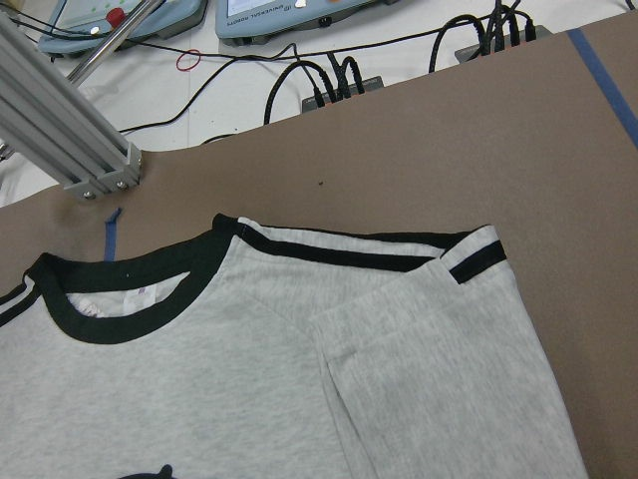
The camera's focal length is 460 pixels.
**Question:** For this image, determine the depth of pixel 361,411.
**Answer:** ~26.6 cm

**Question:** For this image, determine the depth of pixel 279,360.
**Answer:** ~29.6 cm

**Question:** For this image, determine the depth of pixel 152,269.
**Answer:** ~36.0 cm

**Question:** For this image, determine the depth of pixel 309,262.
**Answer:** ~32.1 cm

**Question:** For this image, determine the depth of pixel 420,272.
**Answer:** ~28.5 cm

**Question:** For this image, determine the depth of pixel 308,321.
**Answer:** ~30.3 cm

